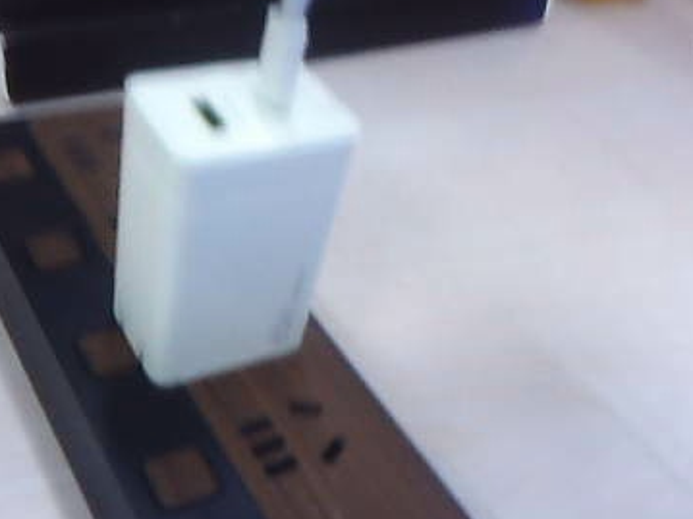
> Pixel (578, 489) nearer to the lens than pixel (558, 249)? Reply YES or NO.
YES
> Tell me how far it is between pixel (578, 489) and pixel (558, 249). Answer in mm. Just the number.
113
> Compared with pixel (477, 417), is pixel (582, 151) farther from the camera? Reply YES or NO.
YES
